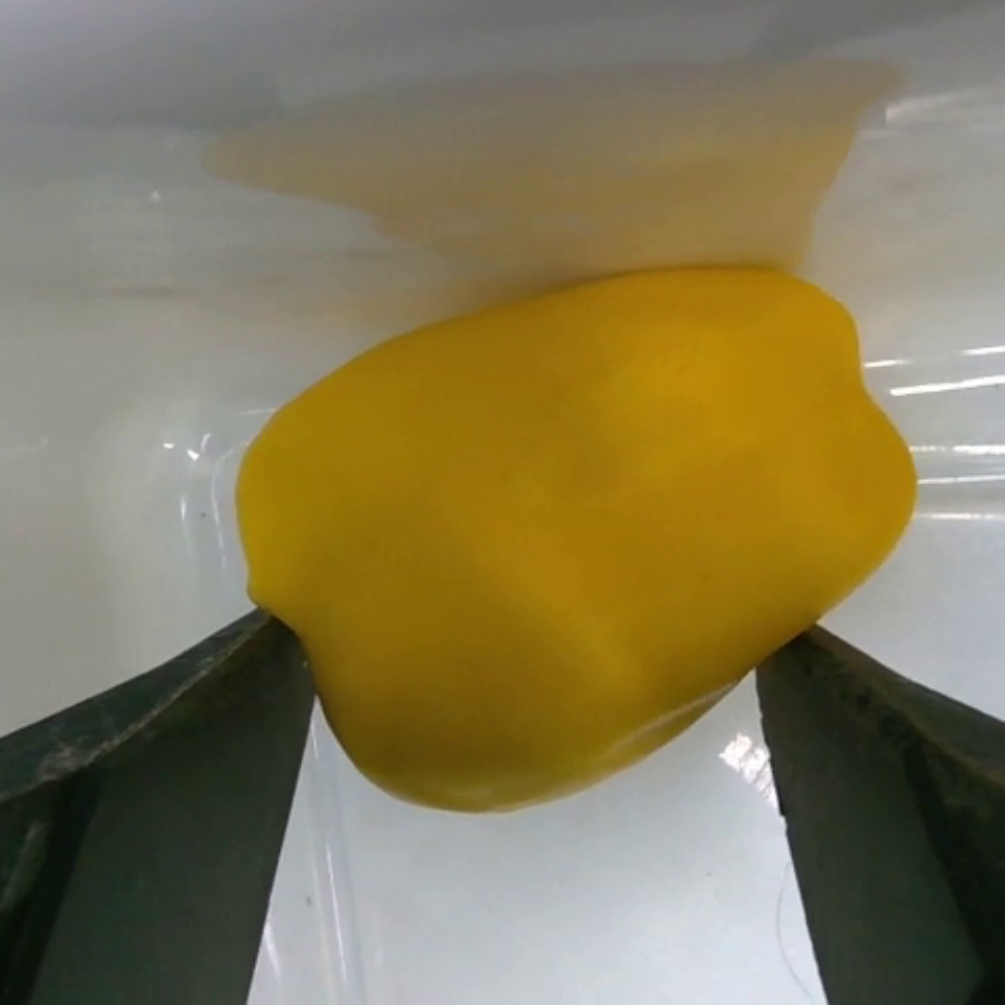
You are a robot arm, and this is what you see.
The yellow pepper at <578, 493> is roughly 9.4cm across.
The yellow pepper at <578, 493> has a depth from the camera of 12.3cm.
